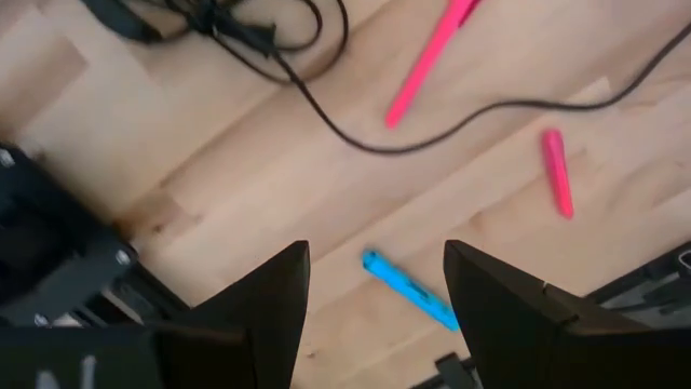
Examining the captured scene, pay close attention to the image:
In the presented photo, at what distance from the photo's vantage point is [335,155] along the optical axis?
28.7 centimetres

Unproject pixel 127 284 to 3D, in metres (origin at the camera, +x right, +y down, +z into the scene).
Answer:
(-0.190, 0.075, 0.298)

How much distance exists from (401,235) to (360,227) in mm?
38

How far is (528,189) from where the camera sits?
0.305 meters

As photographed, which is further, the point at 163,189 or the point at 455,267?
the point at 163,189

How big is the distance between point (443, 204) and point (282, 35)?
18.9 centimetres

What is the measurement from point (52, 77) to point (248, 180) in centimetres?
15.9

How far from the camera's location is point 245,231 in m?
0.311

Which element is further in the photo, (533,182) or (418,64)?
(533,182)

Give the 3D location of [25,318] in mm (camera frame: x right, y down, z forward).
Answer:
(-284, 106, 304)

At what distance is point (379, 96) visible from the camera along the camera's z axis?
0.271m

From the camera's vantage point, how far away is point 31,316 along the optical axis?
0.304 m

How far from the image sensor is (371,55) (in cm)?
25.9

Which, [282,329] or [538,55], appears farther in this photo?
[538,55]

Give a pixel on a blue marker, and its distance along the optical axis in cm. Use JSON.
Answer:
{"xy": [409, 291], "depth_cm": 32.2}

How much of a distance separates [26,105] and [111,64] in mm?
75

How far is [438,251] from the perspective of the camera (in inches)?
12.83

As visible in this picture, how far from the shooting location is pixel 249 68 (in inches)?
9.85
